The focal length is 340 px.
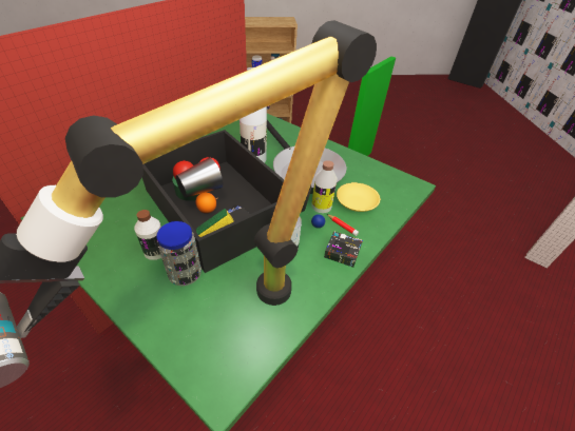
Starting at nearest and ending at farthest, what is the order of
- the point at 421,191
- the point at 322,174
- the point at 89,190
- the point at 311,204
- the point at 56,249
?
the point at 89,190
the point at 56,249
the point at 322,174
the point at 311,204
the point at 421,191

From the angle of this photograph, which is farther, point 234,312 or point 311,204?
point 311,204

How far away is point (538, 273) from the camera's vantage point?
1.846 metres

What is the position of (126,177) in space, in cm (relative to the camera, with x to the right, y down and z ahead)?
(-17.4, -4.1, 36.0)

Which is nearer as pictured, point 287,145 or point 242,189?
point 242,189

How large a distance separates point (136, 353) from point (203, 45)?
1.250 meters

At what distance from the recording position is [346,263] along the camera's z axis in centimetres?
88.9

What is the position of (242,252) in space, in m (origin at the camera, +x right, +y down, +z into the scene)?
(-0.121, 0.098, 0.896)

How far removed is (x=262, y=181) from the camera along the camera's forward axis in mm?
1041

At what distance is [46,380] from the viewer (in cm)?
129.6

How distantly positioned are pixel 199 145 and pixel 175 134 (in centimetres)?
74.1

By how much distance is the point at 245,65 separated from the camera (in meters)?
1.424

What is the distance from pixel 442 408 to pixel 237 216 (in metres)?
1.100

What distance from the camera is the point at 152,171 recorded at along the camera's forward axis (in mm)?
1037

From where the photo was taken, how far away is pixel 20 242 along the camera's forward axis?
1.188 feet

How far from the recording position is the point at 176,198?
104.6cm

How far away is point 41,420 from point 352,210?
136.4 cm

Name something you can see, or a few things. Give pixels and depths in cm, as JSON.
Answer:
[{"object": "bottle", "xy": [148, 234], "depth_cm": 80.8}, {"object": "box", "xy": [343, 249], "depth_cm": 89.2}]
